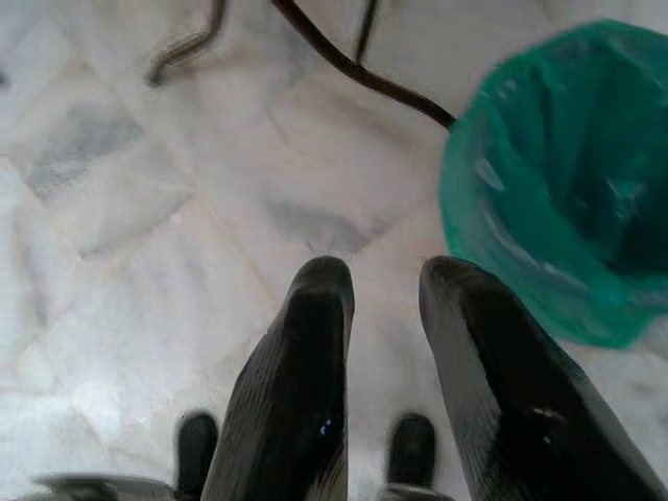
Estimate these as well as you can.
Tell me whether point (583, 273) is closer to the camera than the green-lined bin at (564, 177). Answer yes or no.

Yes.

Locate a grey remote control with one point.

Not in view.

